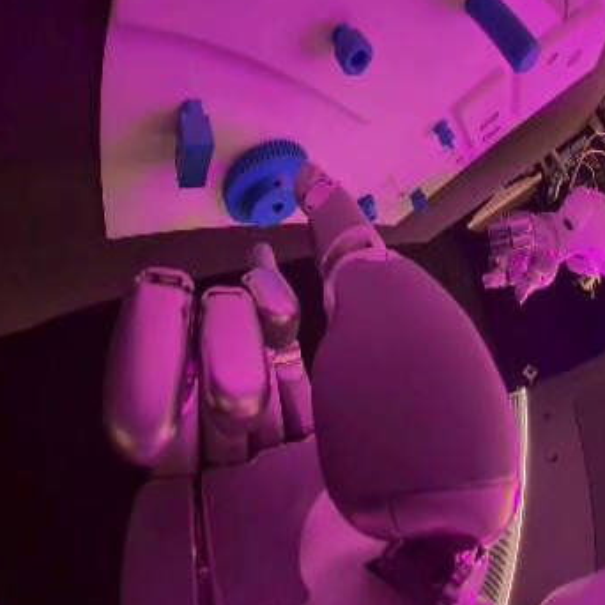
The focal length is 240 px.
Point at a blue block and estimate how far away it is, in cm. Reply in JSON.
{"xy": [195, 142], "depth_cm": 7.3}
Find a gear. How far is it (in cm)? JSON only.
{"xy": [266, 183], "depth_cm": 12.9}
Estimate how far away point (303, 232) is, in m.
0.270
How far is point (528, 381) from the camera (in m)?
2.023
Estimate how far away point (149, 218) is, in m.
0.121
